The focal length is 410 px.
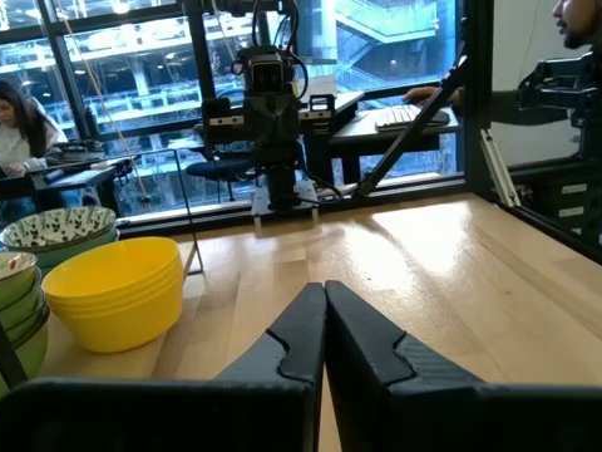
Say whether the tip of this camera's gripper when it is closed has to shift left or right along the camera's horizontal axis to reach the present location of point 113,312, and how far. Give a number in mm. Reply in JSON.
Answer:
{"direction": "left", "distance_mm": 162}

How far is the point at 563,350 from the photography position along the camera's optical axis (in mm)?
365

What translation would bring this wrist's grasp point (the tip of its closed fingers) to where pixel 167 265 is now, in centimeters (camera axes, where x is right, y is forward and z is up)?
(-12.4, 24.3, -1.5)

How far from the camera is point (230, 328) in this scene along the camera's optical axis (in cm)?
46.0

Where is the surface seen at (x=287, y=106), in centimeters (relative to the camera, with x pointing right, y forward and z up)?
(-2.0, 58.4, 17.2)

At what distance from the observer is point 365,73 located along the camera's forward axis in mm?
3157

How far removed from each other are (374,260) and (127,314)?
0.353 metres

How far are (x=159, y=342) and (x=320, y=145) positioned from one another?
2.905 feet

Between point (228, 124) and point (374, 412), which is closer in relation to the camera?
point (374, 412)

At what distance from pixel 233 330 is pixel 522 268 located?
0.363 metres

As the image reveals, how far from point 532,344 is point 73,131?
10.951 ft

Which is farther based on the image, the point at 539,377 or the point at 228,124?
the point at 228,124

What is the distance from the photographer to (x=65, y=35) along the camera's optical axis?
280.0 cm

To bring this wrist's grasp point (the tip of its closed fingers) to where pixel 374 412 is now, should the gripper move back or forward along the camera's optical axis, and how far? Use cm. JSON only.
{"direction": "back", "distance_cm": 4.8}

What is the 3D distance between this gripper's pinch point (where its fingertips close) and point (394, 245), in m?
0.530

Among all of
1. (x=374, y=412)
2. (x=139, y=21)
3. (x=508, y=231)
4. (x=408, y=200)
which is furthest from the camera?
(x=139, y=21)

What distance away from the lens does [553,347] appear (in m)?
0.370

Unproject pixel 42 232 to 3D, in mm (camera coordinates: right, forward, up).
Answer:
(-309, 468, -8)

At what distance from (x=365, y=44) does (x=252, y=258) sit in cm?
288.4

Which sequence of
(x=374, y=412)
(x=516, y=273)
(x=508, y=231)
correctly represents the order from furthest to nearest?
(x=508, y=231) → (x=516, y=273) → (x=374, y=412)

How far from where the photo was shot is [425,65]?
3.185 meters

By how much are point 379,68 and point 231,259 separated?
2.897m

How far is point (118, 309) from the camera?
32.9 cm

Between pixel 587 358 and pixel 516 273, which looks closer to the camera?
pixel 587 358

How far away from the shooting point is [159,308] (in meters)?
0.357

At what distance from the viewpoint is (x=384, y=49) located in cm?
311.6

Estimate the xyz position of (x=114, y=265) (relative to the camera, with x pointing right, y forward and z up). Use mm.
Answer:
(-190, 404, -40)
